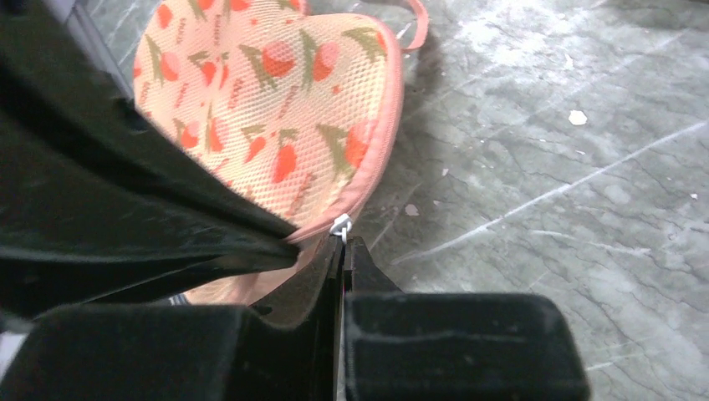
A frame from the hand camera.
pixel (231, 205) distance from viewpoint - 113 millimeters
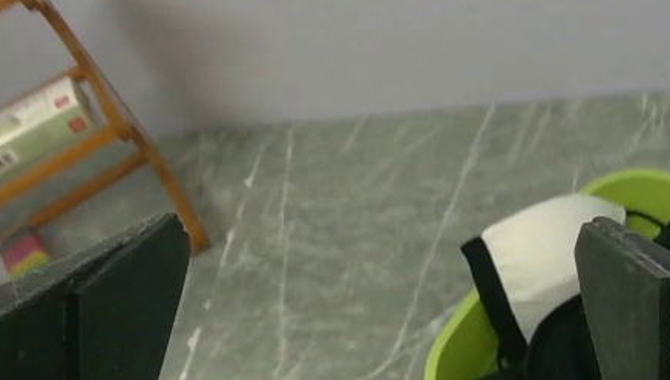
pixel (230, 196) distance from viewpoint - 763 millimeters
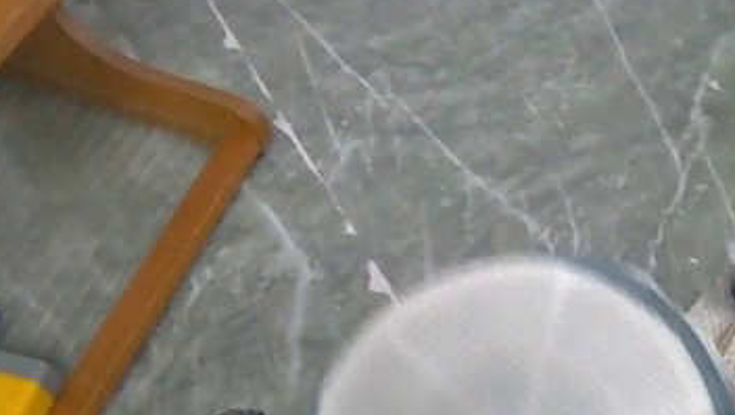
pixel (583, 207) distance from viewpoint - 518 millimeters
